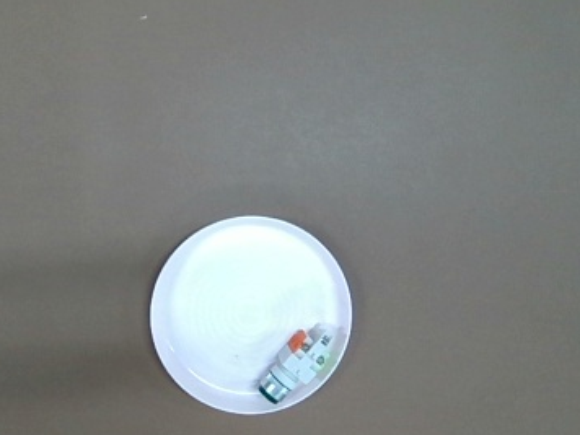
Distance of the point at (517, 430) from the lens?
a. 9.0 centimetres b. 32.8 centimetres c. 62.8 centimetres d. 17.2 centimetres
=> c
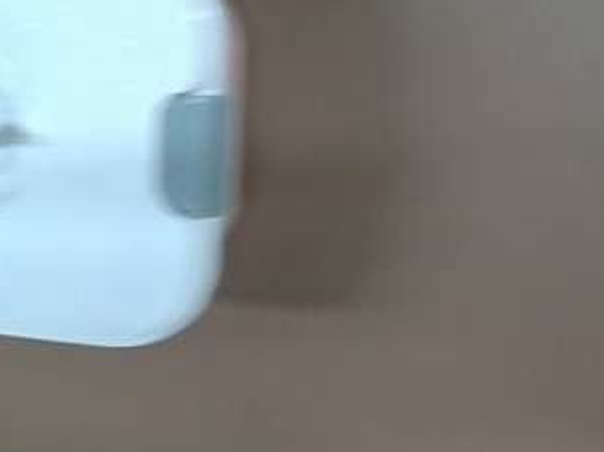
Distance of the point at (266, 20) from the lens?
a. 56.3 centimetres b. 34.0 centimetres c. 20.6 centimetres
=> a
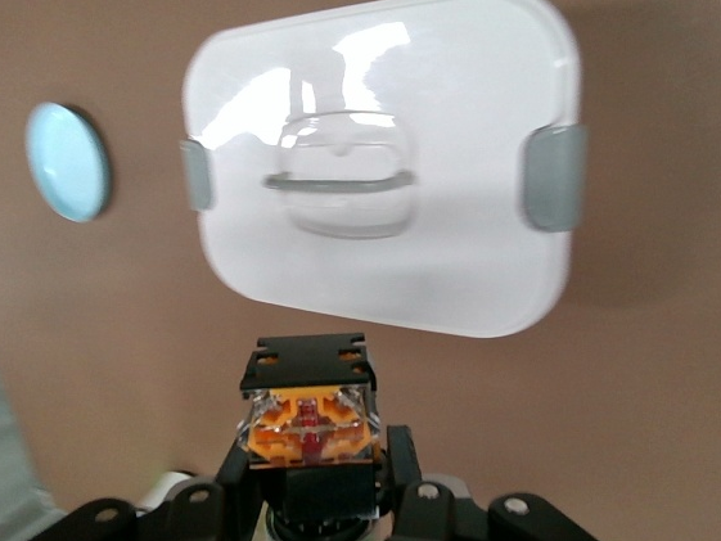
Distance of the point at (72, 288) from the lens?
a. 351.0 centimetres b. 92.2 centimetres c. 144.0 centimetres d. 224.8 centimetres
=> b
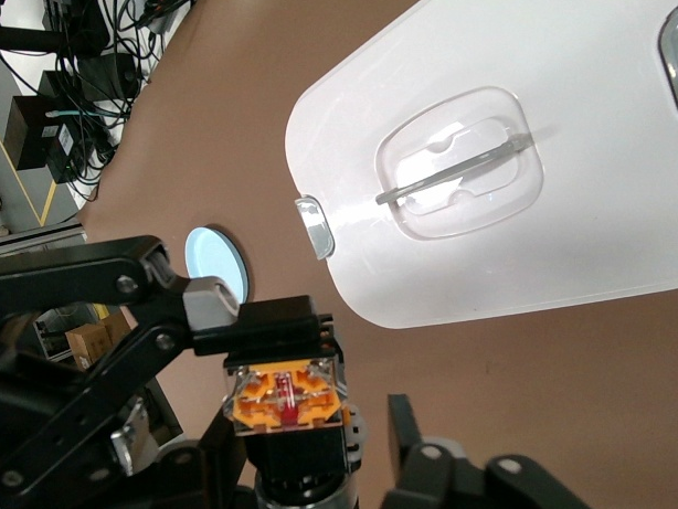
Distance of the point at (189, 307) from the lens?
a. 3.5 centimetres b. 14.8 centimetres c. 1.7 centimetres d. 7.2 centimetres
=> b
